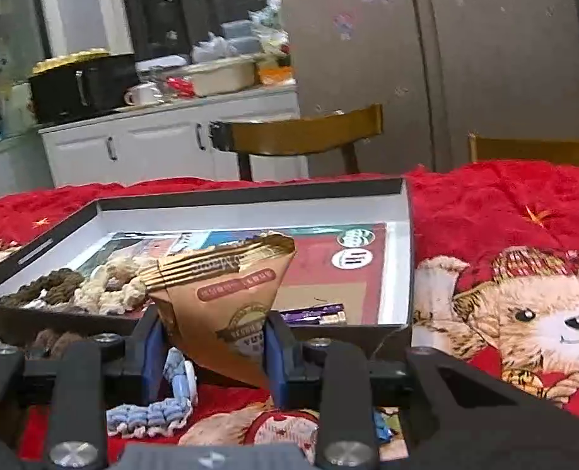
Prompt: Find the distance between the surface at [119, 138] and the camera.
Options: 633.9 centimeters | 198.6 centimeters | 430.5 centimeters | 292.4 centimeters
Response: 198.6 centimeters

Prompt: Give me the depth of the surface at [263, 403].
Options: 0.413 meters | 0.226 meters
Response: 0.226 meters

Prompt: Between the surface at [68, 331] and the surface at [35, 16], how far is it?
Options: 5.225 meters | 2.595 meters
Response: 2.595 meters

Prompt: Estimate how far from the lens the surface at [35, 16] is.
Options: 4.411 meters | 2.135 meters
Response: 2.135 meters

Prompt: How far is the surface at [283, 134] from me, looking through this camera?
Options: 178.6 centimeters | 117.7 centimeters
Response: 117.7 centimeters

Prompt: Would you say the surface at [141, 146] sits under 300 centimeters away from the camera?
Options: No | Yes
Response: Yes

